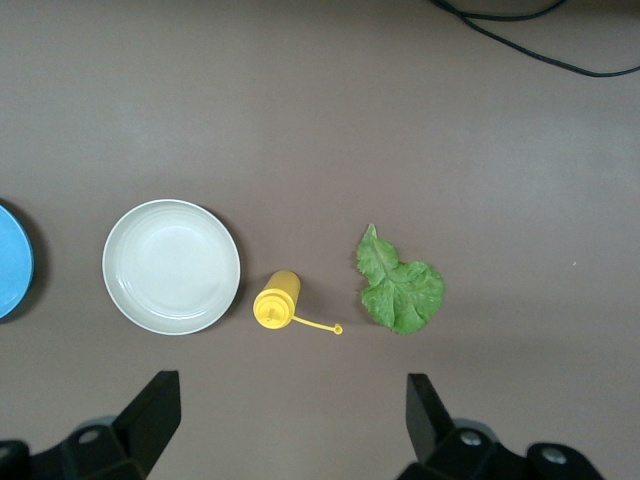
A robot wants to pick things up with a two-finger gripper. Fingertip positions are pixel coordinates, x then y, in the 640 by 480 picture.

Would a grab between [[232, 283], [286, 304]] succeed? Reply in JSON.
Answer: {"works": false, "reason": "finger_hits_object"}

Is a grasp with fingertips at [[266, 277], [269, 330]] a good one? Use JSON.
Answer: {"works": true}

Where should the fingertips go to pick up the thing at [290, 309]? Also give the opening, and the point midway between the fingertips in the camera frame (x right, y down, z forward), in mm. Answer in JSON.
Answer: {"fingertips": [[249, 292], [302, 314]], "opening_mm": 68, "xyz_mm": [-55, 73, 457]}

